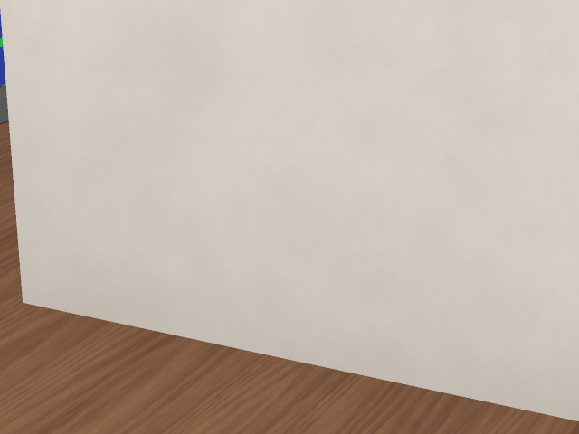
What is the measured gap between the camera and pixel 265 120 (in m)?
0.53

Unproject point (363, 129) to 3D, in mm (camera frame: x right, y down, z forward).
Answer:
(28, -33, 513)

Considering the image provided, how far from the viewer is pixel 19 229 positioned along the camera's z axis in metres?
0.60

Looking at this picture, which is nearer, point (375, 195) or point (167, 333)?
point (375, 195)

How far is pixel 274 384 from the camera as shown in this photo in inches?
21.37

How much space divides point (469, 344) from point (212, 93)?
0.455 feet

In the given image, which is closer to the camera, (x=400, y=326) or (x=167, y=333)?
(x=400, y=326)

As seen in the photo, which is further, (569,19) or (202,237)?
(202,237)

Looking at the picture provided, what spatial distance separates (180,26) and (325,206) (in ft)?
0.29

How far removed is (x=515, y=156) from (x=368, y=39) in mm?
68

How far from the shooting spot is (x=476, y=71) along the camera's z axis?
486 mm

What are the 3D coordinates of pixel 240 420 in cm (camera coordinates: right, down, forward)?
(-1.9, 7.7, 51.7)

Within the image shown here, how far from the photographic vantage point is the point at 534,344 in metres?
0.51

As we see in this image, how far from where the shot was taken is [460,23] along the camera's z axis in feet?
1.58

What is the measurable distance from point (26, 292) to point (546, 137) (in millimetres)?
249

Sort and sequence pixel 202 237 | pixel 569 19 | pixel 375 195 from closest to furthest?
1. pixel 569 19
2. pixel 375 195
3. pixel 202 237

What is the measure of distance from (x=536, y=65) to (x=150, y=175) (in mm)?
169

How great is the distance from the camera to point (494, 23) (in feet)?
1.57

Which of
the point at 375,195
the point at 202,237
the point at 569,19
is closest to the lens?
the point at 569,19

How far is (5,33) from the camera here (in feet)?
1.85

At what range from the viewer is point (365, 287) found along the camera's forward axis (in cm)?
53.6

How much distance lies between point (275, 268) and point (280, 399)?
53 millimetres

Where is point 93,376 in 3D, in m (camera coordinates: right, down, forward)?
(-0.078, 0.064, 0.548)
